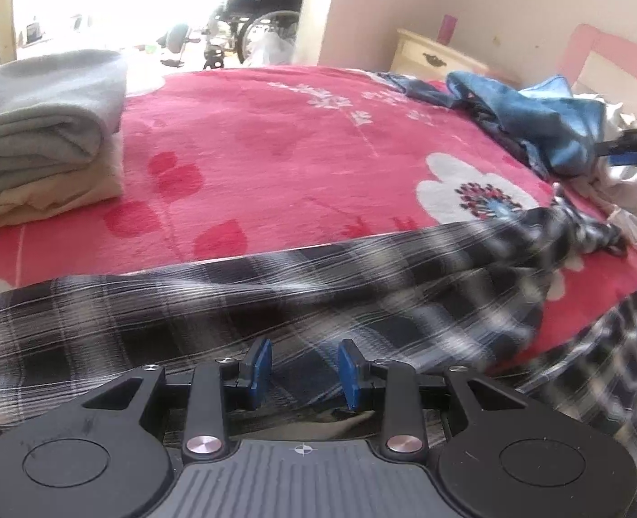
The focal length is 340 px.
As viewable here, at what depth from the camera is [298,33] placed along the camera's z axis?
1357mm

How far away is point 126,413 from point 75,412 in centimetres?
1.4

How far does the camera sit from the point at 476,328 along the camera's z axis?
0.194m

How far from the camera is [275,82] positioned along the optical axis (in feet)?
1.524

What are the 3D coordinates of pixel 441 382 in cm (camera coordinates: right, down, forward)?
(3.6, 3.6, 9.0)

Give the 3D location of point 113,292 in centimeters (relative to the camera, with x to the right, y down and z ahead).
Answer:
(-10.3, 1.6, 14.6)

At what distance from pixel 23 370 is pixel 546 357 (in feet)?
1.050

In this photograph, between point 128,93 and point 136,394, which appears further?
point 128,93

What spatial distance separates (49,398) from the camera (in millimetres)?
110

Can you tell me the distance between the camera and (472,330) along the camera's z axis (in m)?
0.192

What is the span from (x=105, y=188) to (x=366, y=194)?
9.01 inches

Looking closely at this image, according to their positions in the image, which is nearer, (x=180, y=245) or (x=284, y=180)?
(x=180, y=245)

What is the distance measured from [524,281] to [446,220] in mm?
99

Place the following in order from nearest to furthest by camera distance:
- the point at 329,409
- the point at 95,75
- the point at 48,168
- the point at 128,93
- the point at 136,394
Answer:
the point at 136,394 < the point at 329,409 < the point at 48,168 < the point at 95,75 < the point at 128,93

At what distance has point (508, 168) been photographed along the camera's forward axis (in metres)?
0.472

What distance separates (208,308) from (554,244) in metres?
0.316

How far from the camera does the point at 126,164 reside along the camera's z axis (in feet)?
0.867

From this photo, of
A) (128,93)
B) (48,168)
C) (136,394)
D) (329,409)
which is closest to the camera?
(136,394)

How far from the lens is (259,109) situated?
38.7cm

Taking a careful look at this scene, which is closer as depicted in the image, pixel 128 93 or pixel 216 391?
pixel 216 391

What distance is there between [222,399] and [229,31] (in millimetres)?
1913

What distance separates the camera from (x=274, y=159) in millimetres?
320

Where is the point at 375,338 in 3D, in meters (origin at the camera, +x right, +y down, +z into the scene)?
(0.031, 0.043, 0.176)
